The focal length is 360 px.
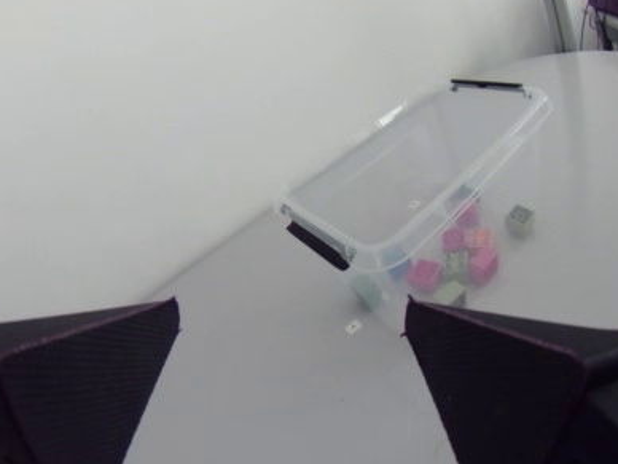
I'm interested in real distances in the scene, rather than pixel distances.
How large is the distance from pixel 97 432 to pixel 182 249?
26.28 inches

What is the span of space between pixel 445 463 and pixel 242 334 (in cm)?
32.8

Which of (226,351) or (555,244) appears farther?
(226,351)

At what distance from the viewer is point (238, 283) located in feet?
1.957

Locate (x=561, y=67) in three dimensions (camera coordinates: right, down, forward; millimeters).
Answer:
(652, -405, 685)

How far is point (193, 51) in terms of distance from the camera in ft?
1.873

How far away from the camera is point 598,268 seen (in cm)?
31.4

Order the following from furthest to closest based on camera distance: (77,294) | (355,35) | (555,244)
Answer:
(355,35), (77,294), (555,244)

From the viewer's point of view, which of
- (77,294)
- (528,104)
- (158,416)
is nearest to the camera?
(528,104)

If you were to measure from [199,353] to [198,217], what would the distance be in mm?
287

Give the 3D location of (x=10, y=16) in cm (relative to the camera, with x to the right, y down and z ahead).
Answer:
(-51.3, -36.8, 37.6)

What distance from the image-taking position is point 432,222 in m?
0.253

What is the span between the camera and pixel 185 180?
650 mm

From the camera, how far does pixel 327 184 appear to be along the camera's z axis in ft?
1.338

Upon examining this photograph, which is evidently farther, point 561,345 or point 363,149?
point 363,149

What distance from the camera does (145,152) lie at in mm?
595

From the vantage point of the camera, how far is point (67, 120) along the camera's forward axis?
0.505m

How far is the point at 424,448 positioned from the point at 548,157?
47.7 cm

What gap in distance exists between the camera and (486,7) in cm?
86.1

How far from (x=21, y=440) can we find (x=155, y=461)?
445mm

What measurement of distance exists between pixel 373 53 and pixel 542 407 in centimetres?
82.6

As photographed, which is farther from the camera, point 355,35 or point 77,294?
point 355,35

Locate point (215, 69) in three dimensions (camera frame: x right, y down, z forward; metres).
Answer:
(-0.170, -0.299, 0.602)
